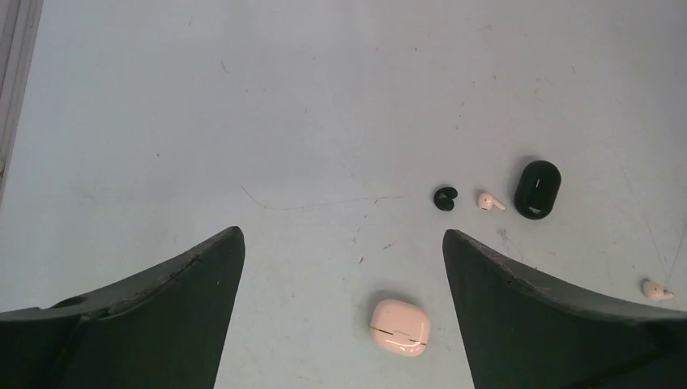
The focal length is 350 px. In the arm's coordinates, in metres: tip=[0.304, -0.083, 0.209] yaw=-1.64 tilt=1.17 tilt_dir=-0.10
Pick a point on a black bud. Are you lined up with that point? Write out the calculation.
Black bud: at (445, 198)
Going straight down, the gripper lands at: (328, 272)
Offset right in the image ≈ 0.119 m
Offset up in the image ≈ 0.072 m
Image right, in the arm's axes = (cos(yaw), sin(yaw)) = (cos(-1.64), sin(-1.64)) = (-0.069, -0.998)
Image up, in the arm's axes = (-sin(yaw), cos(yaw)) = (0.998, -0.069)
Move = offset right × image right + offset up × image up = 0.119 × (-0.069, -0.998) + 0.072 × (0.998, -0.069) = (0.064, -0.124) m
Target = tip + move = (0.304, -0.083) + (0.064, -0.124) = (0.368, -0.207) m
Distance to move = √(0.064² + (-0.124)²) = 0.140 m
Lined up (within 0.02 m)? 0.140 ≥ 0.02, so no
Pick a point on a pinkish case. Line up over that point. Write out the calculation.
Pinkish case: at (398, 327)
Going straight down, the gripper lands at: (328, 272)
Offset right in the image ≈ 0.062 m
Offset up in the image ≈ -0.051 m
Image right, in the arm's axes = (cos(yaw), sin(yaw)) = (cos(-1.64), sin(-1.64)) = (-0.069, -0.998)
Image up, in the arm's axes = (-sin(yaw), cos(yaw)) = (0.998, -0.069)
Move = offset right × image right + offset up × image up = 0.062 × (-0.069, -0.998) + (-0.051) × (0.998, -0.069) = (-0.055, -0.058) m
Target = tip + move = (0.304, -0.083) + (-0.055, -0.058) = (0.249, -0.141) m
Distance to move = √((-0.055)² + (-0.058)²) = 0.080 m
Lined up before moving (within 0.02 m)? 0.080 ≥ 0.02, so no
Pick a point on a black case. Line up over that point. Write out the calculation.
Black case: at (538, 190)
Going straight down, the gripper lands at: (328, 272)
Offset right in the image ≈ 0.214 m
Offset up in the image ≈ 0.079 m
Image right, in the arm's axes = (cos(yaw), sin(yaw)) = (cos(-1.64), sin(-1.64)) = (-0.069, -0.998)
Image up, in the arm's axes = (-sin(yaw), cos(yaw)) = (0.998, -0.069)
Move = offset right × image right + offset up × image up = 0.214 × (-0.069, -0.998) + 0.079 × (0.998, -0.069) = (0.064, -0.219) m
Target = tip + move = (0.304, -0.083) + (0.064, -0.219) = (0.368, -0.302) m
Distance to move = √(0.064² + (-0.219)²) = 0.228 m
Lined up before moving (within 0.02 m)? 0.228 ≥ 0.02, so no
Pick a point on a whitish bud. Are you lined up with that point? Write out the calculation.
Whitish bud: at (490, 203)
Going straight down, the gripper lands at: (328, 272)
Offset right in the image ≈ 0.169 m
Offset up in the image ≈ 0.069 m
Image right, in the arm's axes = (cos(yaw), sin(yaw)) = (cos(-1.64), sin(-1.64)) = (-0.069, -0.998)
Image up, in the arm's axes = (-sin(yaw), cos(yaw)) = (0.998, -0.069)
Move = offset right × image right + offset up × image up = 0.169 × (-0.069, -0.998) + 0.069 × (0.998, -0.069) = (0.057, -0.173) m
Target = tip + move = (0.304, -0.083) + (0.057, -0.173) = (0.361, -0.256) m
Distance to move = √(0.057² + (-0.173)²) = 0.182 m
Lined up (within 0.02 m)? 0.182 ≥ 0.02, so no
